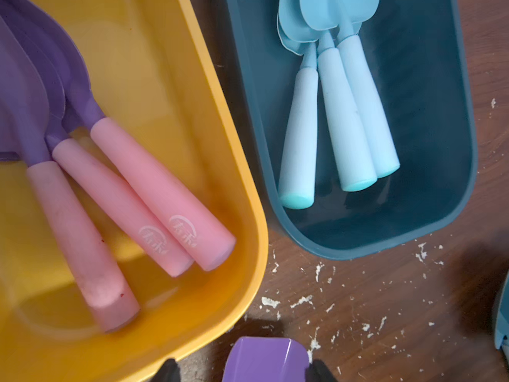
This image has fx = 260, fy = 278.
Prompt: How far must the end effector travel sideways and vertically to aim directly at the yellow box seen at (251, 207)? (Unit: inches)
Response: Right: 0.2 in; up: 1.0 in.

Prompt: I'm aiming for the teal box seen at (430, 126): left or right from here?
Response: Right.

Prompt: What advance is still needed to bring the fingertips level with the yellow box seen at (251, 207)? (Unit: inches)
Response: Roughly 2.4 in.

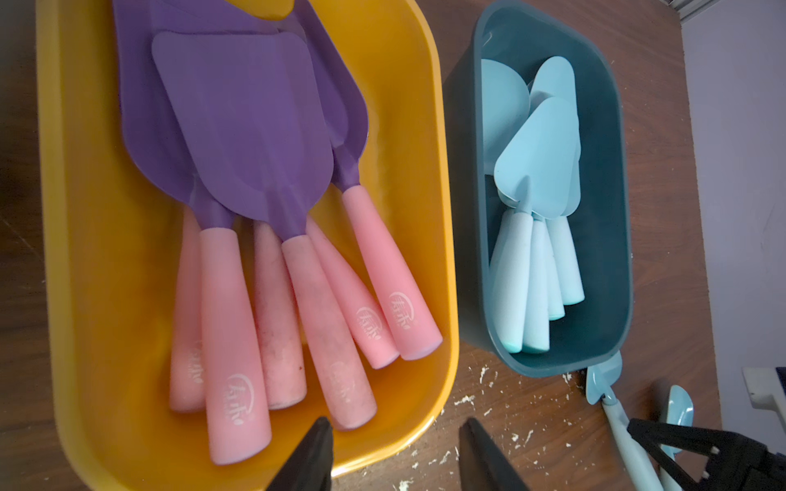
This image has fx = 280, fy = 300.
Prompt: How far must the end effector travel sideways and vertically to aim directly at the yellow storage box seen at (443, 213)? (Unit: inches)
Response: Right: 1.2 in; up: 1.4 in.

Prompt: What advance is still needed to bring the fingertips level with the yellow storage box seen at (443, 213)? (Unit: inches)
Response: Roughly 3.6 in.

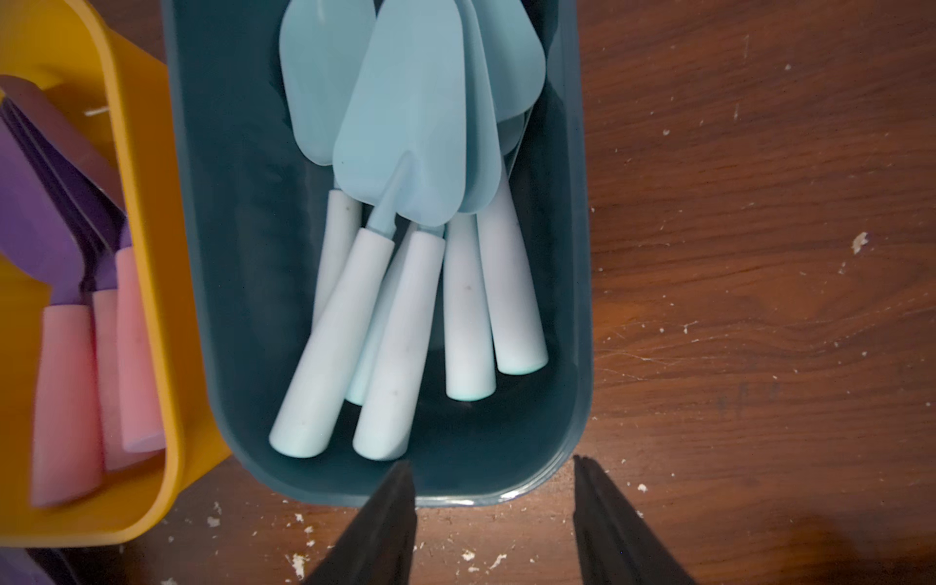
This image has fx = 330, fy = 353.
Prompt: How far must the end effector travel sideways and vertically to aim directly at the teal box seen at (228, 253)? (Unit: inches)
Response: Left: 4.7 in; up: 1.4 in.

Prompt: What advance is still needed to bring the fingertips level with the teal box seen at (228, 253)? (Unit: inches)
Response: Roughly 3.2 in.

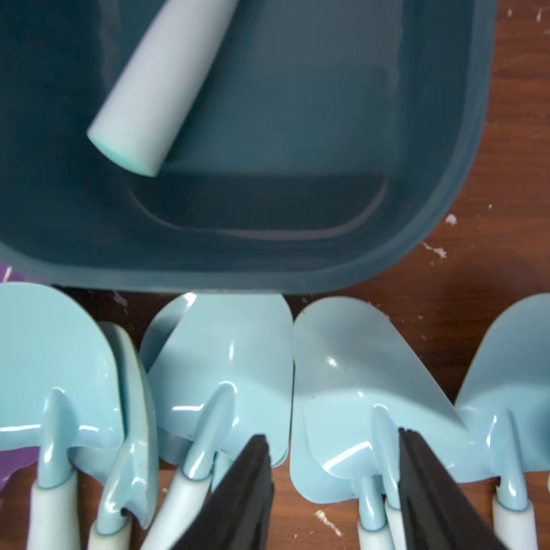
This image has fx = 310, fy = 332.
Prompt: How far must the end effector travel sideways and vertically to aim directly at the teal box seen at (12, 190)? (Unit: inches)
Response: Left: 4.8 in; up: 2.4 in.

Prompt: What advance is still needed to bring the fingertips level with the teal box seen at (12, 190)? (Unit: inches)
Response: Roughly 2.2 in.

